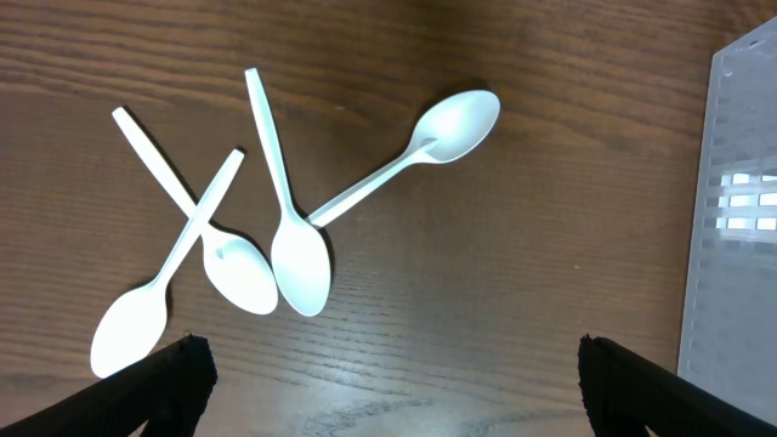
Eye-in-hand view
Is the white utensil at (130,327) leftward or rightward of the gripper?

left

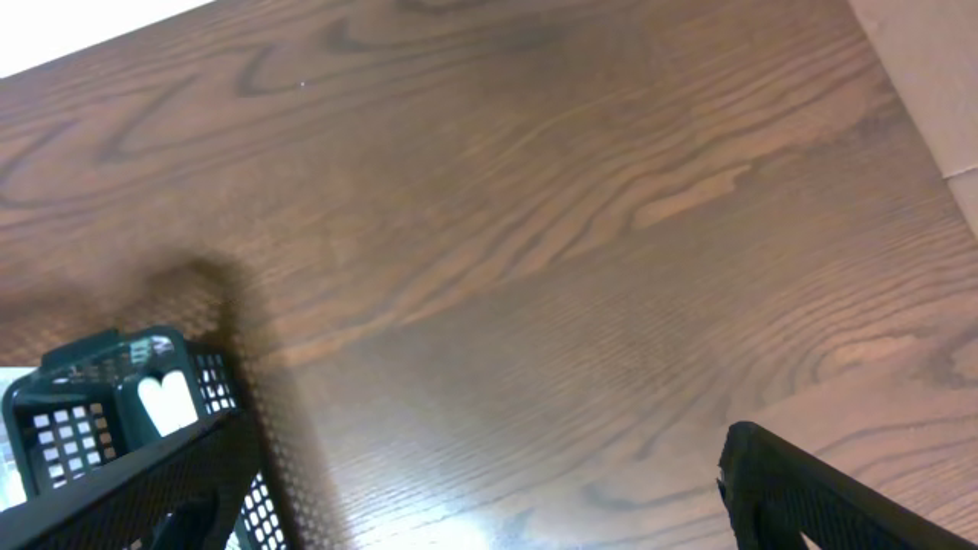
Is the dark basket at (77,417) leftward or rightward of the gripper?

left

